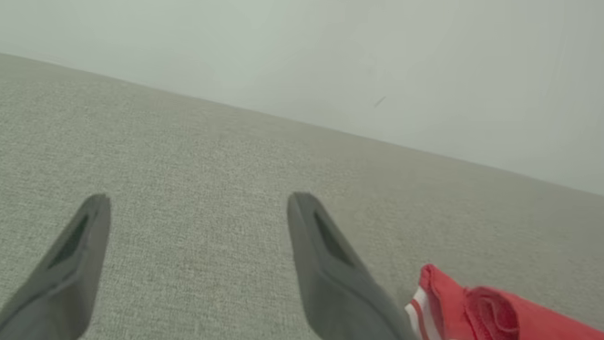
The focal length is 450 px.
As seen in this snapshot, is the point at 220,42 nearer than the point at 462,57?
Yes

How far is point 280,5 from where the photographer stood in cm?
57.1

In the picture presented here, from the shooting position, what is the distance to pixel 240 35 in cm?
57.6

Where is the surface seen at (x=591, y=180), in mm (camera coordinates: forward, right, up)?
(801, 452, -18)

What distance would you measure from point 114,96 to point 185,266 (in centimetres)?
22.2

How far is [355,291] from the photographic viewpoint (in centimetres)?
7.8

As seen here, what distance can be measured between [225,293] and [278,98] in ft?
1.455

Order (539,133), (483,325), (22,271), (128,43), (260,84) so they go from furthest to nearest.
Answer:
(539,133), (260,84), (128,43), (483,325), (22,271)

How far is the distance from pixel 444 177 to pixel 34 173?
0.363 meters

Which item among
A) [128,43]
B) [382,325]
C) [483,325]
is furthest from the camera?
[128,43]

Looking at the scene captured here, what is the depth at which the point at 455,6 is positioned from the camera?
621 millimetres

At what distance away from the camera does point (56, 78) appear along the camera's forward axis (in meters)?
0.367

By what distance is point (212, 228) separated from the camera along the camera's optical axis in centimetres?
25.3

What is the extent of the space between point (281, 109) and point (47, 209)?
447 mm

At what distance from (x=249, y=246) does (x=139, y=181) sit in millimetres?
82

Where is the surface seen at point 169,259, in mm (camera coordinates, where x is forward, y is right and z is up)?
(221, -69, -47)

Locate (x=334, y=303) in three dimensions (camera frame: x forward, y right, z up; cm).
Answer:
(8.0, 0.6, -2.4)

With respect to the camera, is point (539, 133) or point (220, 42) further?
point (539, 133)

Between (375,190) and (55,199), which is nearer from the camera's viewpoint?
(55,199)

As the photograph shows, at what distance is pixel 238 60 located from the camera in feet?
1.940

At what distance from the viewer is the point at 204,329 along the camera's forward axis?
0.644 ft

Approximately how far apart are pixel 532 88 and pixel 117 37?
1.902 ft

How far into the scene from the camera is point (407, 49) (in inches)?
25.02
